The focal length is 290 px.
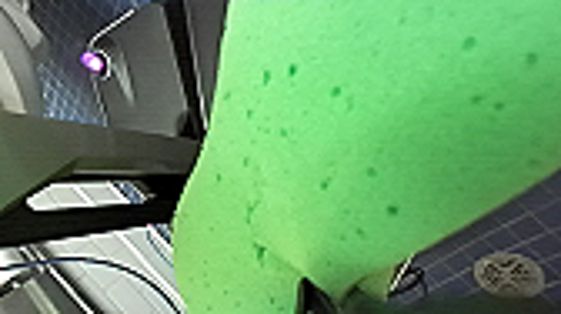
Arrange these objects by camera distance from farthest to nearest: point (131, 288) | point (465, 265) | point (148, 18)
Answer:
point (131, 288), point (465, 265), point (148, 18)

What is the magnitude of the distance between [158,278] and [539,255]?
99.8cm

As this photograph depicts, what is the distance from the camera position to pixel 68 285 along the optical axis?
2.803 feet

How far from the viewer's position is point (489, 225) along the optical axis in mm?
568

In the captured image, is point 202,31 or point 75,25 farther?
point 75,25

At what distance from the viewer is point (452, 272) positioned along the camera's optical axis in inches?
25.04

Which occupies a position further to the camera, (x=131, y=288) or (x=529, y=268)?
(x=131, y=288)

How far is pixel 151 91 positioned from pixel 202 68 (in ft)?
0.321

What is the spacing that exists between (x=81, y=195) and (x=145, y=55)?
0.782 metres

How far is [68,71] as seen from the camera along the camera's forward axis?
104.8 centimetres

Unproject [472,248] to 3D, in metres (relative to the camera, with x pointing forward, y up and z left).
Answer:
(0.599, -0.185, -0.413)

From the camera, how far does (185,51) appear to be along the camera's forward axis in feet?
1.617

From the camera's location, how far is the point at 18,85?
0.580 meters

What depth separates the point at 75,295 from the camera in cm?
85.2

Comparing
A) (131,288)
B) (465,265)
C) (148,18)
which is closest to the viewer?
(148,18)

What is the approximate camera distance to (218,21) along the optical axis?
1.503 ft

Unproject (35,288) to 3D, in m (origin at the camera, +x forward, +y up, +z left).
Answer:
(0.823, -0.368, 0.675)

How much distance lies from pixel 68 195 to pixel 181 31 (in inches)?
33.05

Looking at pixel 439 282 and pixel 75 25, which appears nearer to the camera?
pixel 439 282

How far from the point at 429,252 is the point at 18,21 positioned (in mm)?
1103

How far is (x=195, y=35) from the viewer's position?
48.2cm

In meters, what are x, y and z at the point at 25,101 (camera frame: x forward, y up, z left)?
(0.591, 0.118, 0.506)

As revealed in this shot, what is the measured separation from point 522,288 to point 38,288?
1.203m
